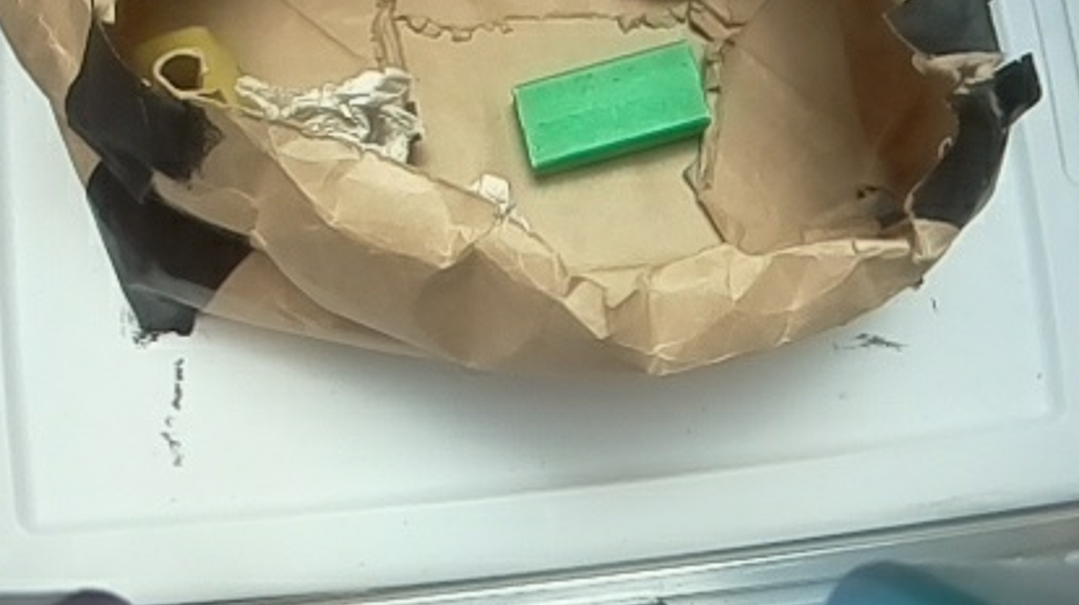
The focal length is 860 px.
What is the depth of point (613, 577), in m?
0.285
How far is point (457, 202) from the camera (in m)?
0.180
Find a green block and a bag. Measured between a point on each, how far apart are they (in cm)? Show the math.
Green block: at (608, 105), depth ≈ 28.5 cm
Bag: at (530, 290), depth ≈ 17.7 cm
Gap across the image ≈ 7.6 cm
Depth gap = 28.5 - 17.7 = 10.8 cm
Distance = √(gap across the image² + depth gap²) = √(7.6² + 10.8²) = 13.2 cm
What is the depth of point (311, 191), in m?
0.179
